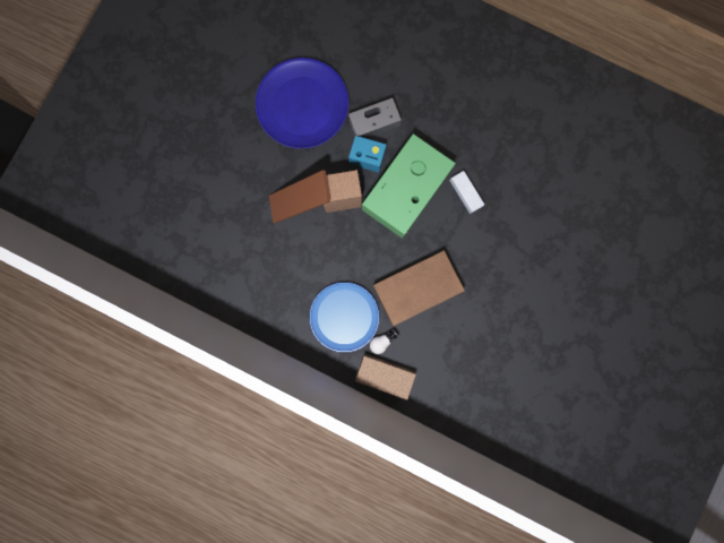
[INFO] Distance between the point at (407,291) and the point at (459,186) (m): 0.296
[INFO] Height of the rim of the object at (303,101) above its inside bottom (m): 0.018
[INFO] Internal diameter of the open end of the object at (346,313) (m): 0.168
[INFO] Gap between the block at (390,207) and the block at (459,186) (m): 0.013
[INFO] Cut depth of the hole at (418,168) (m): 0.014
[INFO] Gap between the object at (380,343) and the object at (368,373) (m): 0.012
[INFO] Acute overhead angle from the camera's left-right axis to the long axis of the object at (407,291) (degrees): 26
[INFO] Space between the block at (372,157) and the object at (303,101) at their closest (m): 0.050
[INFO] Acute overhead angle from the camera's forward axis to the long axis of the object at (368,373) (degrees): 69
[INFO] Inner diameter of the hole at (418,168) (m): 0.038
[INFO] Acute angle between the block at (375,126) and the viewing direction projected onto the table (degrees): 71
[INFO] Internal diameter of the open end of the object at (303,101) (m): 0.232
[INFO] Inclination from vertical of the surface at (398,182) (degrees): 90
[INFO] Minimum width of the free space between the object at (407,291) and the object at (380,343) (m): 0.009
